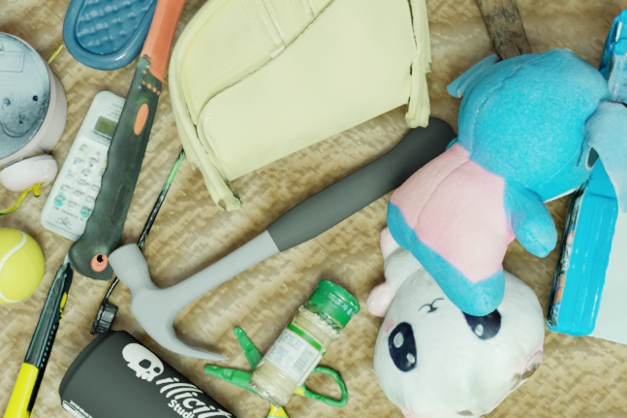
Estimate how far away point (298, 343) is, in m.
0.71
